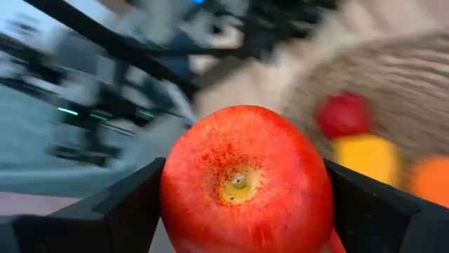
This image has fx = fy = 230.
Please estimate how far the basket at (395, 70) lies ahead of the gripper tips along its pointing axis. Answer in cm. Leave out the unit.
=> 22.4
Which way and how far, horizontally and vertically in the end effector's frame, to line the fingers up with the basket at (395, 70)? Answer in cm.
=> right: 22.9; up: 2.0
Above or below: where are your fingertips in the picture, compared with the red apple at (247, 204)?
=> Above.
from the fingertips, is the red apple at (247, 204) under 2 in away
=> Yes.
